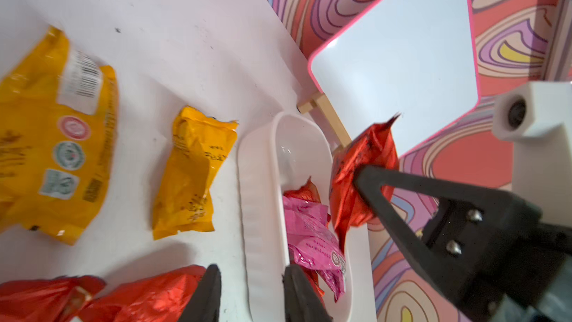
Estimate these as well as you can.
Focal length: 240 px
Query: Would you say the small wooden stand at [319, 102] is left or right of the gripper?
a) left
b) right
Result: b
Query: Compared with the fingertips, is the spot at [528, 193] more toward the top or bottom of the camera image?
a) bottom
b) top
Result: b
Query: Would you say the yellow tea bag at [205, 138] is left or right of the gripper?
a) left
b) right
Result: a
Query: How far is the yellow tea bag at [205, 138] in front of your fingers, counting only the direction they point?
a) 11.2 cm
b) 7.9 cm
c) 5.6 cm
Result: a
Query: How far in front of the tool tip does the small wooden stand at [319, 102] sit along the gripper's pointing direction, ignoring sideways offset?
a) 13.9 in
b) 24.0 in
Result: a
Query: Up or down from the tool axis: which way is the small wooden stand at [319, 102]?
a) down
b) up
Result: a
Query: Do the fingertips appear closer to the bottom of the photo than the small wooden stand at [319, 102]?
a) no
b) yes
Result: b
